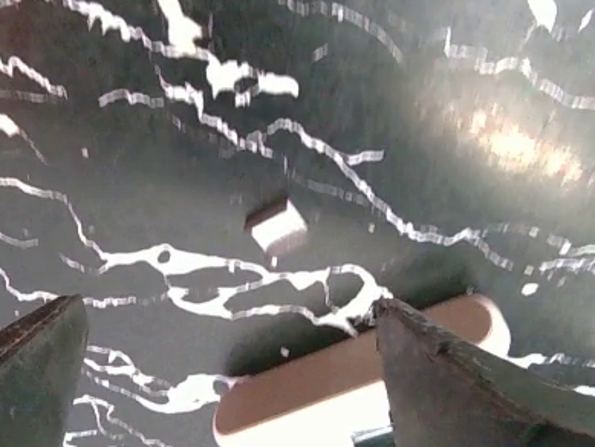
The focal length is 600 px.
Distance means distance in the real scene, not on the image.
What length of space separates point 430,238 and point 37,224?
13.1cm

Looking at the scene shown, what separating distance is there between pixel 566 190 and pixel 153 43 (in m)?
0.13

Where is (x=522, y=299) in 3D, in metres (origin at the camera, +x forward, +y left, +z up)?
(0.205, -0.074, -0.025)

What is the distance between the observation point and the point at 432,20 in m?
0.16

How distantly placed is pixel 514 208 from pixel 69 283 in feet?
0.50

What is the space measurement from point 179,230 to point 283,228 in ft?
0.11

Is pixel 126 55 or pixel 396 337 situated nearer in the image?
pixel 396 337

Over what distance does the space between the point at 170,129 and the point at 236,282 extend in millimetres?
58

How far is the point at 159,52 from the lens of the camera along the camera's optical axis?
0.551ft

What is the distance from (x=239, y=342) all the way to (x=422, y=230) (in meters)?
0.08

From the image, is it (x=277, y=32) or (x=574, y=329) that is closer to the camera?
(x=277, y=32)

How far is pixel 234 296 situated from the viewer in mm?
208

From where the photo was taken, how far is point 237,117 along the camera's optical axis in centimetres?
17.6

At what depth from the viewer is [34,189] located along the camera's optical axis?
7.48 inches

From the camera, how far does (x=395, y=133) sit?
0.584 ft

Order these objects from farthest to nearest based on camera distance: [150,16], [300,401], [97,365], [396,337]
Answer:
[97,365] > [300,401] > [150,16] > [396,337]

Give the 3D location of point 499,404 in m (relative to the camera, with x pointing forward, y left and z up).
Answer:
(0.086, -0.028, -0.026)

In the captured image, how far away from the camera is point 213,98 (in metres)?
0.17

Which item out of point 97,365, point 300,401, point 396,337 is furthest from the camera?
point 97,365

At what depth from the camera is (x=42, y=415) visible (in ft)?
0.38

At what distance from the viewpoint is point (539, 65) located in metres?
0.17

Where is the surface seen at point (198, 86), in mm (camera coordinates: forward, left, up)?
(172, 29, 40)
